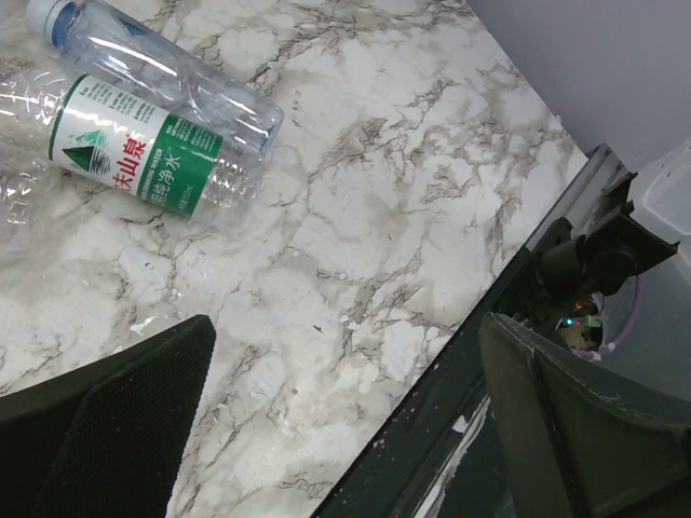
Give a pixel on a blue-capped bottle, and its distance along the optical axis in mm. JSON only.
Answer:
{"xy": [160, 69], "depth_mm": 357}

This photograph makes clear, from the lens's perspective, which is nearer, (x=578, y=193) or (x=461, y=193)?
(x=461, y=193)

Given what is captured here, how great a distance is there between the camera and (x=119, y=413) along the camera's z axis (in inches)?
3.70

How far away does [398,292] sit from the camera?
429 millimetres

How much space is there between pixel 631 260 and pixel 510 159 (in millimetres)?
226

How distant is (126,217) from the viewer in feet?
1.119

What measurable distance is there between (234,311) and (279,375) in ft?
0.190

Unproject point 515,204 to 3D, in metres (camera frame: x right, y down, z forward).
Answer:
(0.206, -0.066, 0.556)

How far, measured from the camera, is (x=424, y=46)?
584 mm

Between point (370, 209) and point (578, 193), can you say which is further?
point (578, 193)

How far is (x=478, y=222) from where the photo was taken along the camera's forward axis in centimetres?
51.4

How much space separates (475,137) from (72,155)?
432 millimetres

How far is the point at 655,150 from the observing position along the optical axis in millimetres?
657

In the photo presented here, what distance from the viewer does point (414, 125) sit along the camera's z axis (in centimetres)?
52.0

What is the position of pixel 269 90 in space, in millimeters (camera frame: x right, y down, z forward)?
(-71, -158, 443)

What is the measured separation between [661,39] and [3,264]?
74.0cm

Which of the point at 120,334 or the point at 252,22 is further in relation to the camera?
the point at 252,22

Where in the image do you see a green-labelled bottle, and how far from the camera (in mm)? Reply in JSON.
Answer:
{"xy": [136, 157], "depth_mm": 301}

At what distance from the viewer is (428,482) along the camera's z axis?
1.221 ft
